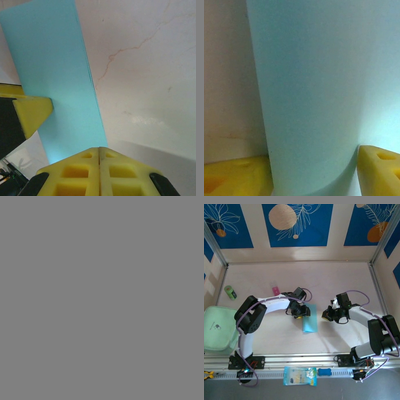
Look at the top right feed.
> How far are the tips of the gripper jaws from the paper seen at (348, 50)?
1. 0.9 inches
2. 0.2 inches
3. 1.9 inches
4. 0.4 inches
3
